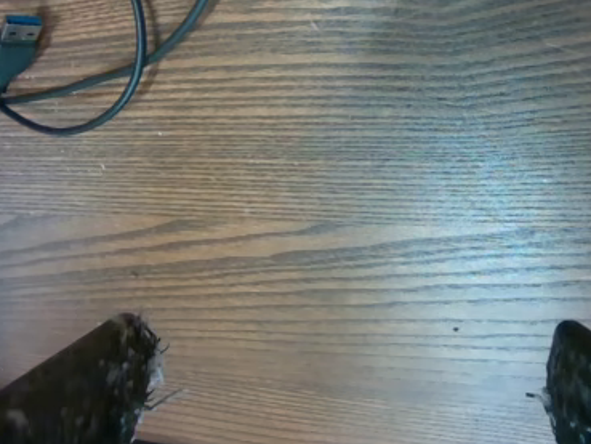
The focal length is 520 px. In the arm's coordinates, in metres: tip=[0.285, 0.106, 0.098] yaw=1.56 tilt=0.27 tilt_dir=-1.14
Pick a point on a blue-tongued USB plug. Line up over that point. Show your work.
Blue-tongued USB plug: pixel (13, 34)
Where the gripper would land: (431, 103)
Gap right in the image ≈ -0.171 m
Gap up in the image ≈ 0.013 m
Image right, in the arm's axes = (cos(yaw), sin(yaw)) = (cos(1.56), sin(1.56)) = (0.011, 1.000)
Image up, in the arm's axes = (-sin(yaw), cos(yaw)) = (-1.000, 0.011)
Move = gap right * image right + gap up * image up = -0.171 * (0.011, 1.000) + 0.013 * (-1.000, 0.011) = (-0.015, -0.171) m
Target = tip + move = (0.285, 0.106) + (-0.015, -0.171) = (0.270, -0.065) m
Length of the move = sqrt((-0.015)^2 + (-0.171)^2) = 0.172 m
Lined up to begin with (within 0.02 m)? 0.172 >= 0.02, so no
